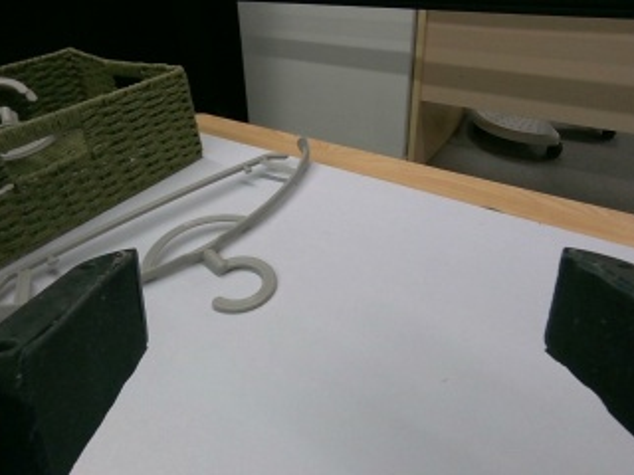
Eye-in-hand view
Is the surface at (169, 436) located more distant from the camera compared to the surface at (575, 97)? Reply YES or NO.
NO
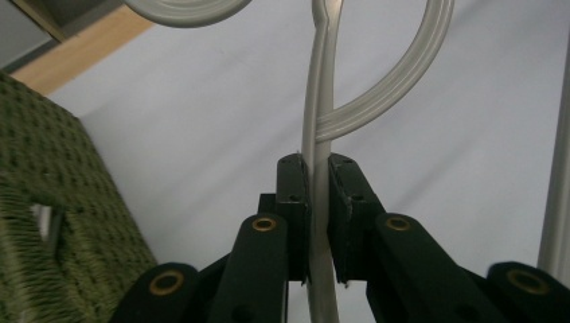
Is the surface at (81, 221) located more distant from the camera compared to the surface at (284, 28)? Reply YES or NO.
NO
